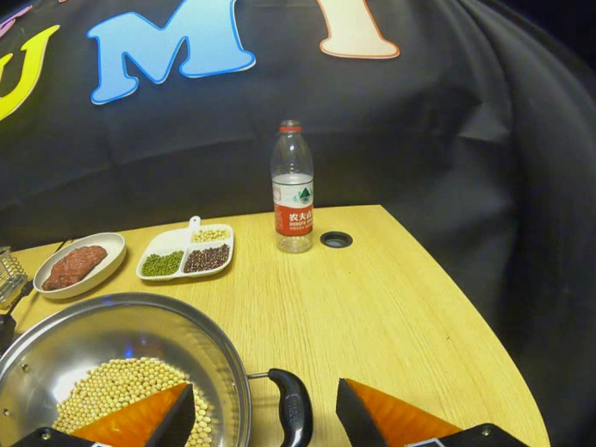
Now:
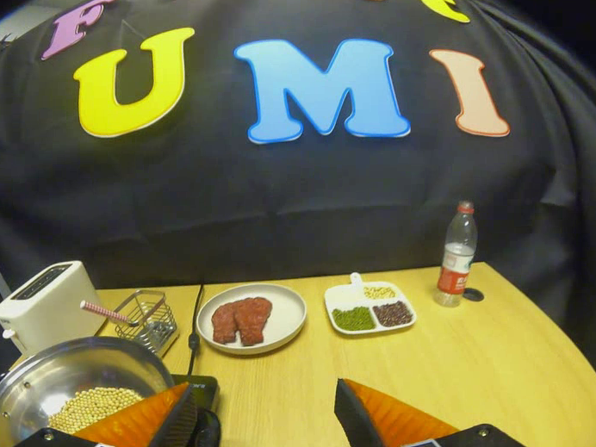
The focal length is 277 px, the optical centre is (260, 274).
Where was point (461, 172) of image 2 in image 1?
[327, 100]
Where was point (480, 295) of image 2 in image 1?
[348, 241]
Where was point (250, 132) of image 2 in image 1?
[92, 96]
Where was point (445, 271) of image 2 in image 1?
[276, 207]
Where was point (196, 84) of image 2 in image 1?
[55, 68]
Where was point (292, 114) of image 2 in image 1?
[129, 72]
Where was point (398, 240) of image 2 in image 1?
[248, 181]
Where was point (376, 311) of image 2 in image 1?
[192, 255]
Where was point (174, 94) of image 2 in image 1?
[33, 80]
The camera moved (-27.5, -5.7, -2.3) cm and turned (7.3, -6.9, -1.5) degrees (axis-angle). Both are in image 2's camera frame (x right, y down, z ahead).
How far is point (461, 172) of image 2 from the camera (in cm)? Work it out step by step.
Match in image 1: (327, 100)
Lens distortion: too large to triangulate
Depth by eye ≈ 47.6 cm
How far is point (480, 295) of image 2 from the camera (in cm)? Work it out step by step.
Match in image 1: (348, 241)
Lens distortion: too large to triangulate
Depth by eye ≈ 46.7 cm
